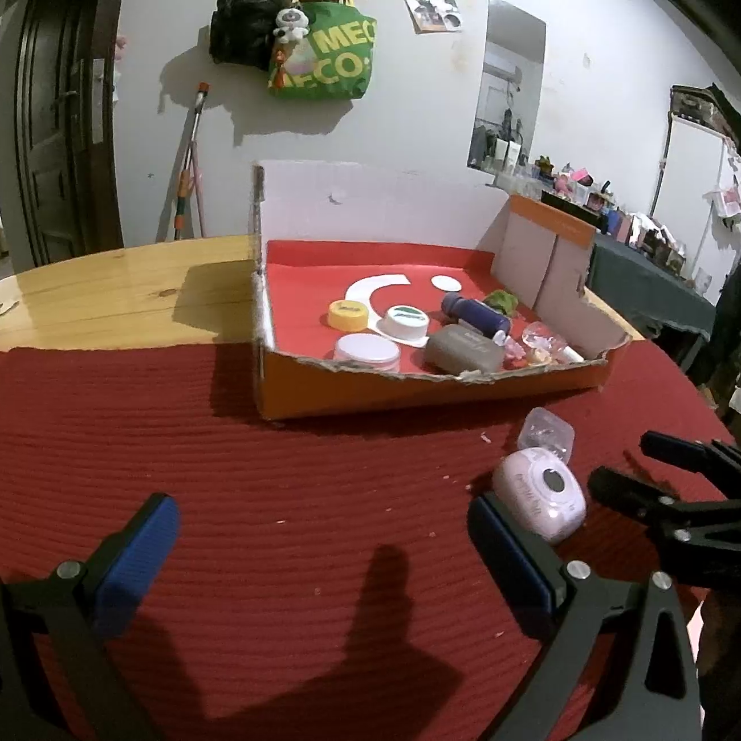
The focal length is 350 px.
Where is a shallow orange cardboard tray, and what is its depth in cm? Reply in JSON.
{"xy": [436, 391], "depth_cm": 16.6}
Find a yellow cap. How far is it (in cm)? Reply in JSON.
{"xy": [349, 315], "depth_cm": 23.6}
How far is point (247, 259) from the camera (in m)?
0.35
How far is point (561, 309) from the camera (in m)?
0.27
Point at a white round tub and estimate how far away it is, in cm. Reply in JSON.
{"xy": [405, 322], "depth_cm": 23.5}
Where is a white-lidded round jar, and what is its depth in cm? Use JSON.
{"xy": [366, 351], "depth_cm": 19.7}
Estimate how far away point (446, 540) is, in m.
0.14
